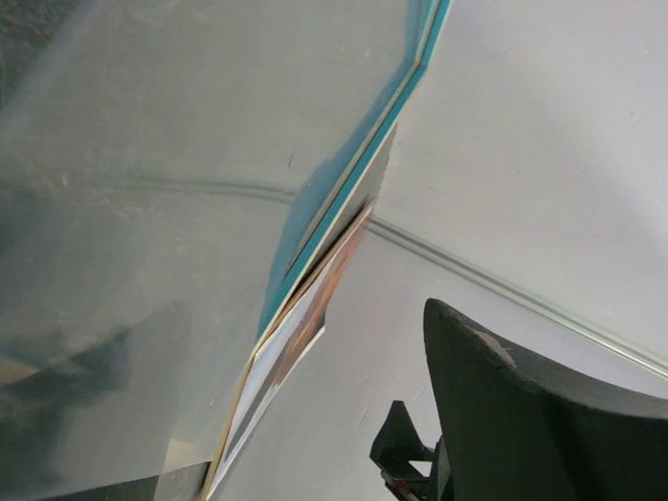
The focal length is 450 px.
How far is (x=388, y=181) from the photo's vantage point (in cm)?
81.9

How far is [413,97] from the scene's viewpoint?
0.599 meters

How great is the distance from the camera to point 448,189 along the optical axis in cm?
75.3

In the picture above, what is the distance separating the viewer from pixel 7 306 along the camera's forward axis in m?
0.110

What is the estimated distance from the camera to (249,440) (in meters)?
0.830

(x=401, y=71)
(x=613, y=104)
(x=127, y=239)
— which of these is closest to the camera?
(x=127, y=239)

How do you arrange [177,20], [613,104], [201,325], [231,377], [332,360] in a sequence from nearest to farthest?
[177,20]
[201,325]
[231,377]
[613,104]
[332,360]

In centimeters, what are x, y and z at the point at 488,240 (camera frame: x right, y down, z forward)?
(28.0, -1.8, 83.6)

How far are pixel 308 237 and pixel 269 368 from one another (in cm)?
26.5

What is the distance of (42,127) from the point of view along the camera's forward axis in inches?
3.76

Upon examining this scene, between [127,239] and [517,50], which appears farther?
[517,50]

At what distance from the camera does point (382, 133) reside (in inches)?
16.77

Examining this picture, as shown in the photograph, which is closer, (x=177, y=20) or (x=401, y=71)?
(x=177, y=20)

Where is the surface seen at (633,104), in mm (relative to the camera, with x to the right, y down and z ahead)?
(298, -146, 464)

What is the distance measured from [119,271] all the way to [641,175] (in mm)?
586

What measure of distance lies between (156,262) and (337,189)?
0.240m

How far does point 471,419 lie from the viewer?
0.104 meters

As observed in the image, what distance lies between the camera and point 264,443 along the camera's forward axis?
837 mm

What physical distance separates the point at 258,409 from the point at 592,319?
0.674 metres

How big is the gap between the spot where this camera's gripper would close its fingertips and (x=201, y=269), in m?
0.089

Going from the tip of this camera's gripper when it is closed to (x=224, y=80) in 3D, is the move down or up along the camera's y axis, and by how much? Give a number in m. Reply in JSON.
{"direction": "up", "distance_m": 0.079}

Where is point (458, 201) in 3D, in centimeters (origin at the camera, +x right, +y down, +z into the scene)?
(20.7, -8.1, 76.7)

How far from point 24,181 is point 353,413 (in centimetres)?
84.5

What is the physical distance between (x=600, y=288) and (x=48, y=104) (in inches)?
34.27

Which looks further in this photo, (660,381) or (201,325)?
(660,381)

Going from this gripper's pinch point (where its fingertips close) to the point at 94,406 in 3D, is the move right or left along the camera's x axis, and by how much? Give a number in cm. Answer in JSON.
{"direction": "left", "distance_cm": 3.4}

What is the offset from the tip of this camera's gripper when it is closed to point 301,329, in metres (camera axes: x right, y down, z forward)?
(-0.040, 0.098, 0.523)
